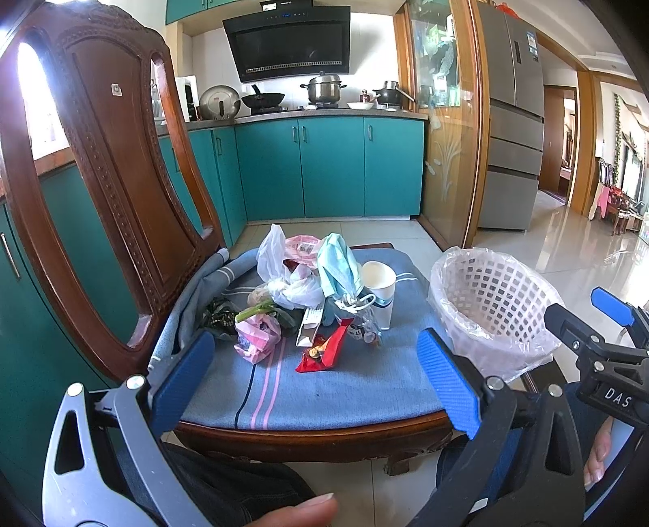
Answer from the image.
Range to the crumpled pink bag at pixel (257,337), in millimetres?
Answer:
308 millimetres
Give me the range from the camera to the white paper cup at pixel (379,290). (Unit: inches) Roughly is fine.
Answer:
12 inches
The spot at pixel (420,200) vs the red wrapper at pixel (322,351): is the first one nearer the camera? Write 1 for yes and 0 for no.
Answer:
0
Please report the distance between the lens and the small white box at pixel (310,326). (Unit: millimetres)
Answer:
303 millimetres
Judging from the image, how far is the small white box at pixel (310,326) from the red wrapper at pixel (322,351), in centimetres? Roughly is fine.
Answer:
4 centimetres
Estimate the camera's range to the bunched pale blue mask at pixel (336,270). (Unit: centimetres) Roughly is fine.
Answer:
30 centimetres
